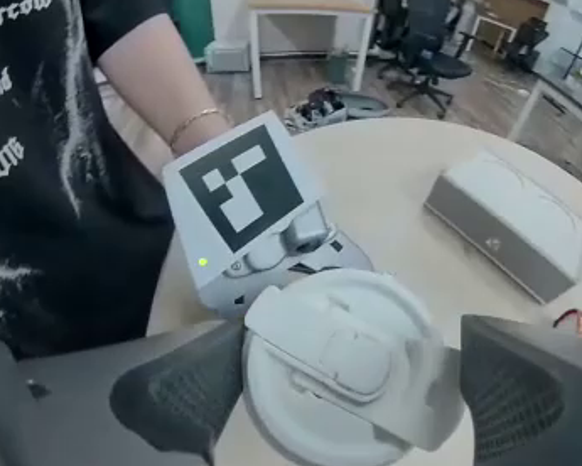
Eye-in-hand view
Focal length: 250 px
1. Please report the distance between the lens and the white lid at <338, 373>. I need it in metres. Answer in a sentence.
The white lid at <338, 373> sits 0.100 m from the camera.
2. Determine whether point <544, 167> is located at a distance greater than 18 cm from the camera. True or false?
true
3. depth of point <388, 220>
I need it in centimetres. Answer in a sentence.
From where the picture was taken, point <388, 220> is about 36.3 cm away.
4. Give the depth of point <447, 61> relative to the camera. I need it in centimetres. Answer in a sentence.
The camera sees point <447, 61> at a depth of 159.5 cm.
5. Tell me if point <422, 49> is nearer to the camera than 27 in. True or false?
false
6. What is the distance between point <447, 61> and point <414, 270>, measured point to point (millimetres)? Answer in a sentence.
The vector from point <447, 61> to point <414, 270> has a length of 2284 mm.
